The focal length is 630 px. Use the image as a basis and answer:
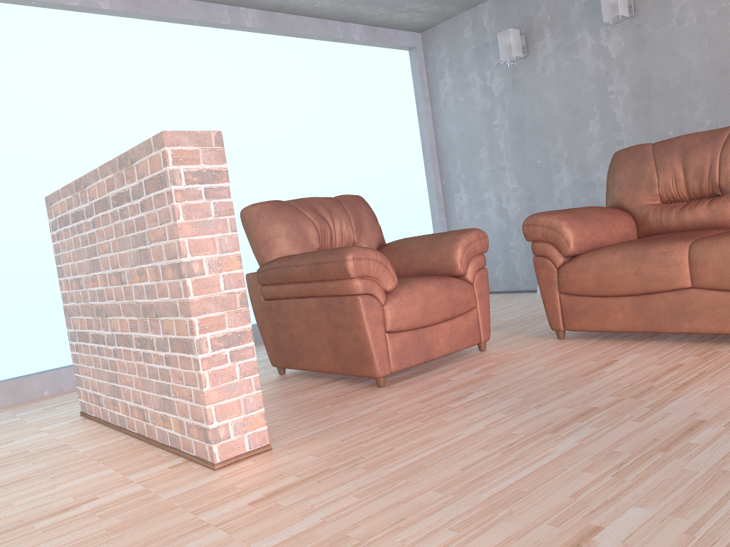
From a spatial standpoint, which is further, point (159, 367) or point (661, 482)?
point (159, 367)

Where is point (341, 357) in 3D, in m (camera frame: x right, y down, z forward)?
(-0.10, 0.38, 2.84)

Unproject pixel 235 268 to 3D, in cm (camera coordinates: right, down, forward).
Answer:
(-42, -1, 205)

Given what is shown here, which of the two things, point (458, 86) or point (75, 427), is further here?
point (458, 86)

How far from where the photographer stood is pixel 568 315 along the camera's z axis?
3127 mm

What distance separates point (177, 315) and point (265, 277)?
3.59ft

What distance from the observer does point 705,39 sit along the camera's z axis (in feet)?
13.4

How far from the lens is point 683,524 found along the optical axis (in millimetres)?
1246

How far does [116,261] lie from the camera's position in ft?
7.79

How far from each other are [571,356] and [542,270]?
0.55 meters

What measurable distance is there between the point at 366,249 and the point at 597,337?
1295 mm

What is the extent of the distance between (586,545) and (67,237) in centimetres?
246

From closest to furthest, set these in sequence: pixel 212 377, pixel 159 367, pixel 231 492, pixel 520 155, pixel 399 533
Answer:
pixel 399 533, pixel 231 492, pixel 212 377, pixel 159 367, pixel 520 155

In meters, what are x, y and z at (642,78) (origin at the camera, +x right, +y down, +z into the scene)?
(1.94, -1.36, 4.41)

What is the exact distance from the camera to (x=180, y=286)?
1.97 m

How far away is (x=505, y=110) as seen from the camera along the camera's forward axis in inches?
208

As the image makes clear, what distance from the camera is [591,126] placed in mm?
4742

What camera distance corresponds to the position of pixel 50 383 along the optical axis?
3712 mm

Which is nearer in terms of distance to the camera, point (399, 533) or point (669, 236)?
point (399, 533)

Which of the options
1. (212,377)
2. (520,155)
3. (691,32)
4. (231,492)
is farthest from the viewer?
(520,155)

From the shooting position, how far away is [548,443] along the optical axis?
1.79 metres

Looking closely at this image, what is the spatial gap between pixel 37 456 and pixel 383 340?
4.67 ft

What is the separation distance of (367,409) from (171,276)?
0.90m
